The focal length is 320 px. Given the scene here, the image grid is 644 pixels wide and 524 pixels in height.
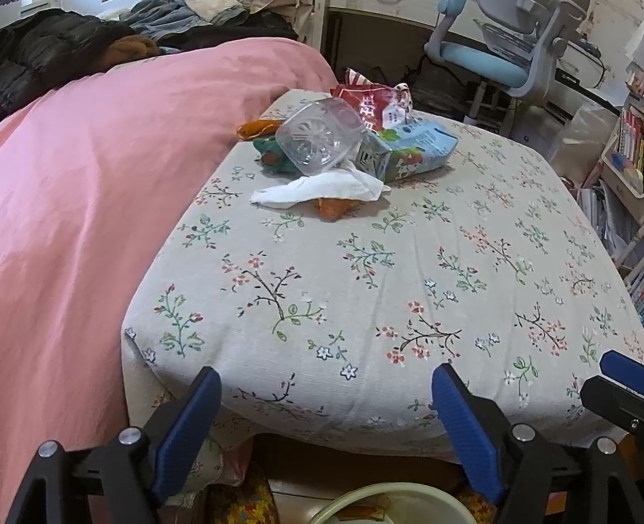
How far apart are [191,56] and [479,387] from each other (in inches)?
27.07

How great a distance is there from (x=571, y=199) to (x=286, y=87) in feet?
1.708

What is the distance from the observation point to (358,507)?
40.8cm

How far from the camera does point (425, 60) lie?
1361 millimetres

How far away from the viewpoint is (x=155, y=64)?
0.473 m

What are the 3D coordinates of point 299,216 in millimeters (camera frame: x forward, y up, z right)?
(265, 38, -19)

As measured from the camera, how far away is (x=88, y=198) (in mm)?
207

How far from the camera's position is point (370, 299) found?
0.211 m

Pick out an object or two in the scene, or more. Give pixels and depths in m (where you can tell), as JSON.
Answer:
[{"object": "pink duvet", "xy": [42, 225]}, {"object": "dark jacket", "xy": [42, 55]}, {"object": "blue-grey desk chair", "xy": [516, 39]}, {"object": "white tissue", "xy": [321, 189], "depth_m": 0.260}, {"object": "clear plastic bottle", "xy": [316, 136]}, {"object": "floral mattress", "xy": [377, 293], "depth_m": 0.215}]

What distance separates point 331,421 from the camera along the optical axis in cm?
17.4

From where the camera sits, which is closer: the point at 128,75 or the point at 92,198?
the point at 92,198

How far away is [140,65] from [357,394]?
2.329 feet

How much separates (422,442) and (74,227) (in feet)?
1.008

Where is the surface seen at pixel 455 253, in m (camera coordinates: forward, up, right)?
(0.258, 0.009, 0.116)

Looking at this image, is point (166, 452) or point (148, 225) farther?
point (148, 225)

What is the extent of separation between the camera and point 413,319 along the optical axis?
20.4 cm

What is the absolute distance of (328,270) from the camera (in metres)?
0.226
